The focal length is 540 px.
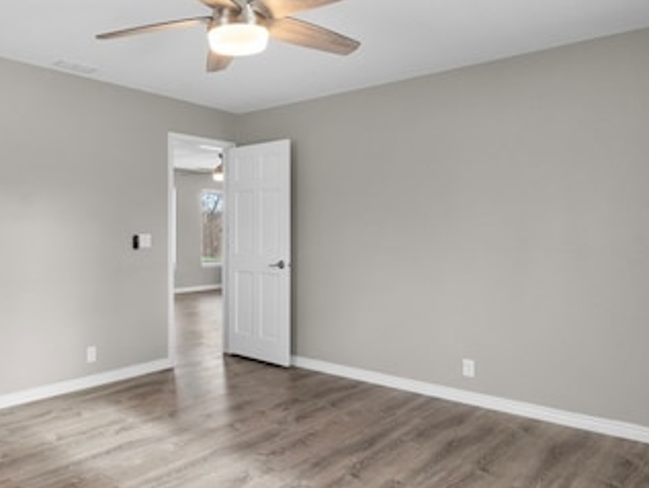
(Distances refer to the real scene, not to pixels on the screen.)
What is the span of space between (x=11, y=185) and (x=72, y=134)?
0.69 m

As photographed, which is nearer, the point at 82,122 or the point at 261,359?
the point at 82,122

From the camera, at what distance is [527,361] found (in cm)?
431

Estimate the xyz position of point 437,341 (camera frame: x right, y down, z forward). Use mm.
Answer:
(826, 775, 4651)

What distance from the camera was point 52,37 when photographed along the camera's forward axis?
128 inches

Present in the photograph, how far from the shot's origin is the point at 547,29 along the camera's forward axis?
383 centimetres

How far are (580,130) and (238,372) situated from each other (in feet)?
10.7

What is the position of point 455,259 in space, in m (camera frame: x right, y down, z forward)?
(0.95, 0.12, 4.58)

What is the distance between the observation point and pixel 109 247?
4340 millimetres

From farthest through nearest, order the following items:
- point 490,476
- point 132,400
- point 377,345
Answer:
point 377,345
point 132,400
point 490,476

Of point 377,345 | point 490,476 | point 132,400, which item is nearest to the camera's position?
point 490,476

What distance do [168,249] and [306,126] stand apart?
1769 mm

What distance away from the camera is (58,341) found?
3925mm

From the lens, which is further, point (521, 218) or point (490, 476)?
point (521, 218)

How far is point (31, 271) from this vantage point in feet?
12.3

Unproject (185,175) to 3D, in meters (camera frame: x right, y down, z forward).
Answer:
(-2.87, -1.40, 10.61)

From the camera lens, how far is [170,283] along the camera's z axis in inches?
195

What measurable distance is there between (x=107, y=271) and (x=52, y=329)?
0.68 metres

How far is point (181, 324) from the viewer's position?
7243mm

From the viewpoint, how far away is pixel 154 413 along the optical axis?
3.70 m

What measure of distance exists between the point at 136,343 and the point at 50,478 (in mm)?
2016

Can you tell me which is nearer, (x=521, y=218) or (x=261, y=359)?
(x=521, y=218)

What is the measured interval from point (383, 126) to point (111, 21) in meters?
2.54
